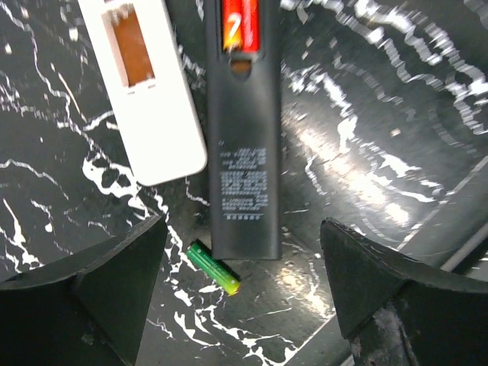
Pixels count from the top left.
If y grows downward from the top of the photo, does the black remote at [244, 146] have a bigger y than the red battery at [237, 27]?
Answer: Yes.
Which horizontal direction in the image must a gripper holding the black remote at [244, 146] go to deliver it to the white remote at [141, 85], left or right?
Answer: Left.
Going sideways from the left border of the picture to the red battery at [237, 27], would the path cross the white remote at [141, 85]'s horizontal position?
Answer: Yes.
